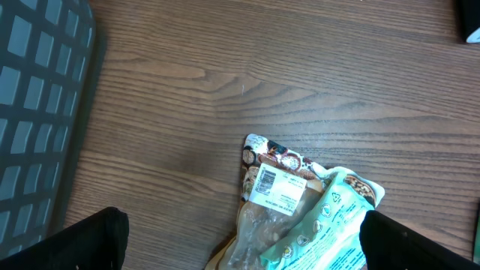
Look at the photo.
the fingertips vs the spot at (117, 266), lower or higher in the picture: Higher.
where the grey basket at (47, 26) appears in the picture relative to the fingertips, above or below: Above.
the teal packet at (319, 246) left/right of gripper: Right.
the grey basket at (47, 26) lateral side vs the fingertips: Left.
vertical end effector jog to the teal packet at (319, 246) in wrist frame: Down by 11.6 cm.
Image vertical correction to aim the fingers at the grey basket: Up.
